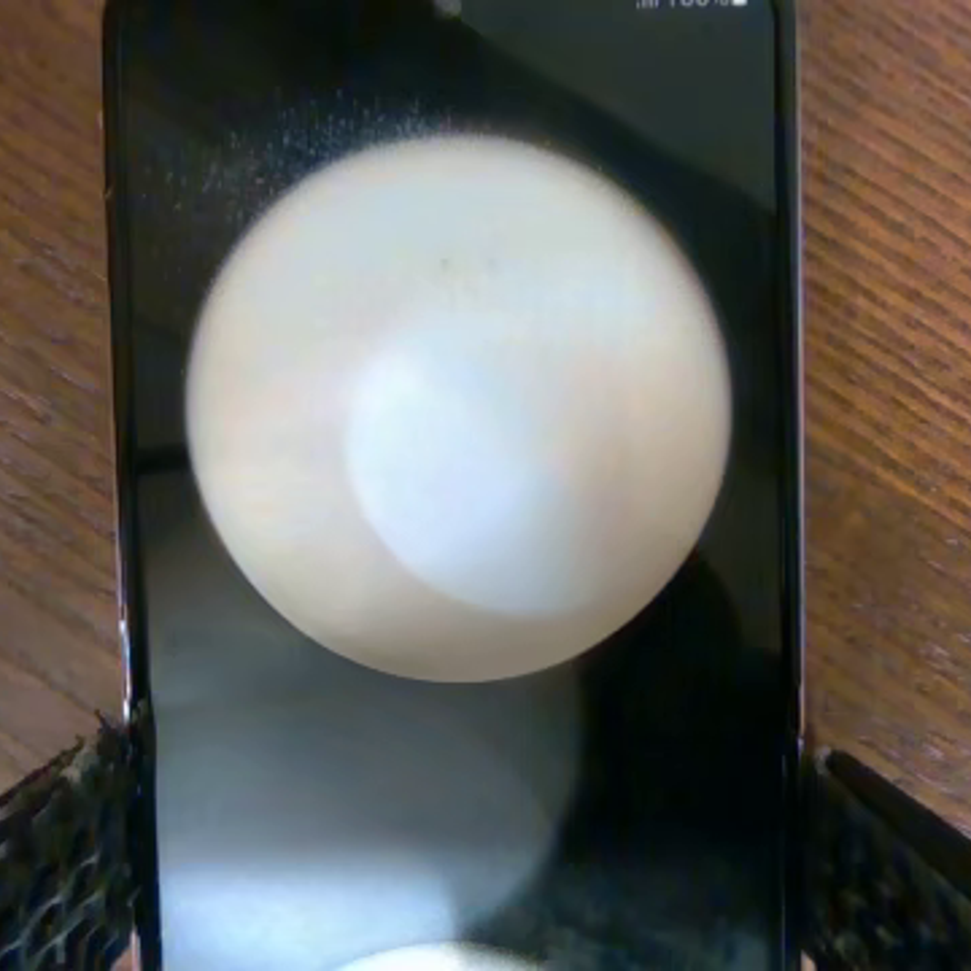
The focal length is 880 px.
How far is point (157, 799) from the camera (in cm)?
8.7
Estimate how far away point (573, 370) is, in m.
0.083
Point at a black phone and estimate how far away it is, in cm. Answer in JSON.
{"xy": [540, 818], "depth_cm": 8.7}
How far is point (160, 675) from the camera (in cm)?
8.6
